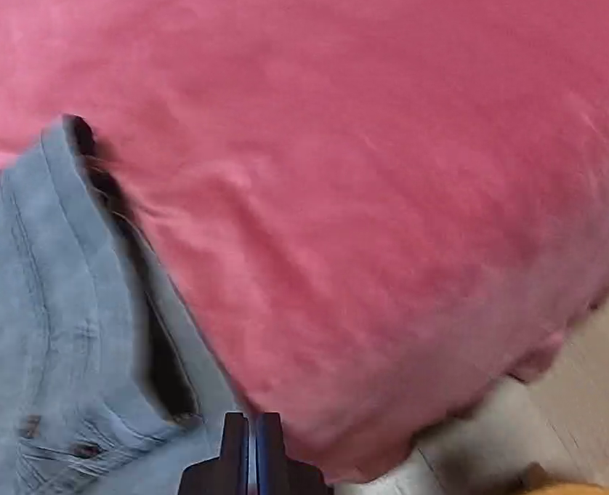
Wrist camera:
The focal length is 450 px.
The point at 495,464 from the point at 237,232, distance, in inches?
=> ~22.6in
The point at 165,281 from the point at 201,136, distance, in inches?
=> ~2.6in
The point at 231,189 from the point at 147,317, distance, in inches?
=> ~2.3in
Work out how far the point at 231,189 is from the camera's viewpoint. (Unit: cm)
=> ~17.4cm
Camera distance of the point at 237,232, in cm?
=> ~16.7cm
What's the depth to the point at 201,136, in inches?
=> ~7.5in
